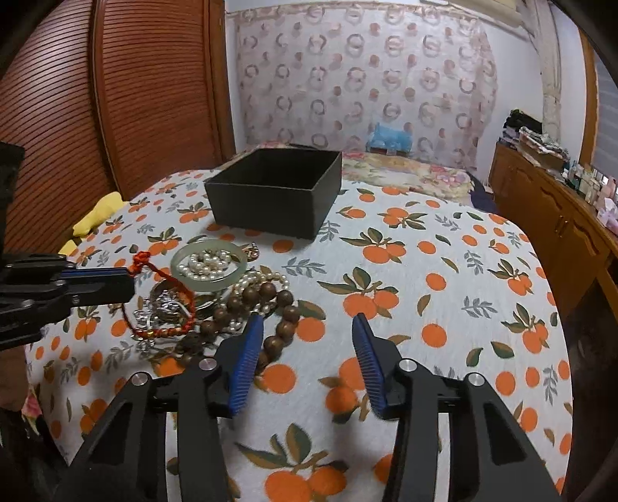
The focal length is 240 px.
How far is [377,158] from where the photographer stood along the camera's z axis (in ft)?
4.058

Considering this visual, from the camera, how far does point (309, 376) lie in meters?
0.141

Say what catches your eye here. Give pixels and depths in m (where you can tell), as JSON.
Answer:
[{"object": "orange-printed bedspread", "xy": [443, 278], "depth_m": 0.195}, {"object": "red knotted cord bracelet", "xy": [170, 305]}]

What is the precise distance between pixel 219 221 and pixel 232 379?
0.230 meters

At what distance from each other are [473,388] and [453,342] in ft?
0.353

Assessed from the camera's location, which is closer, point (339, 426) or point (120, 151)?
point (339, 426)

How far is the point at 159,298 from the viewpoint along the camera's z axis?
0.177 meters

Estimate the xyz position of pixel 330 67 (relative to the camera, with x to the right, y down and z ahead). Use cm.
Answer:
(18.9, -162.9, 151.1)

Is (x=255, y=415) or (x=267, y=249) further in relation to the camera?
(x=267, y=249)

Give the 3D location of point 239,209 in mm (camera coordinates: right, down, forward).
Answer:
(-74, -55, 246)

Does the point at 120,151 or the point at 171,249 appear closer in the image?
the point at 171,249

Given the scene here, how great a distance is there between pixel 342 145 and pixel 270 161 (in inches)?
75.01

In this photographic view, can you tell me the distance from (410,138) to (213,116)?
5.068ft

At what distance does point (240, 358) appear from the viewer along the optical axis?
0.275 feet

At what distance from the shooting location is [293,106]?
1.836 meters

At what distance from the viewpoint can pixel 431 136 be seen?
1623 millimetres

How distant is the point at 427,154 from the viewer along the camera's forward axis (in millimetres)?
1725

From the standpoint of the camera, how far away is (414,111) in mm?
1561
